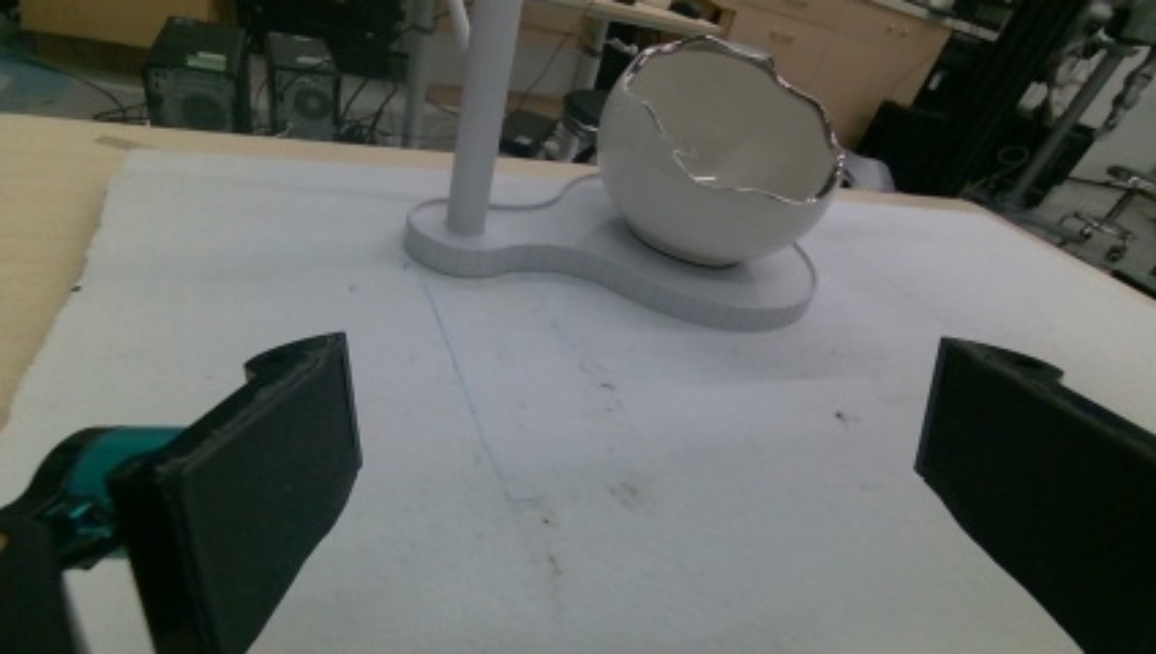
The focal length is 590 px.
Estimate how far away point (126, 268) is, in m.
0.240
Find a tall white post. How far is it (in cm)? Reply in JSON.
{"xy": [483, 50], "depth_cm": 25.6}
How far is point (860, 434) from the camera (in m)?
0.273
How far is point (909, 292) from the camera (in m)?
0.429
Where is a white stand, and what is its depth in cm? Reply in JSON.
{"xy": [571, 238], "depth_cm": 32.9}
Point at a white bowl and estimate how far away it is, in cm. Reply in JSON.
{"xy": [721, 156], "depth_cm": 37.8}
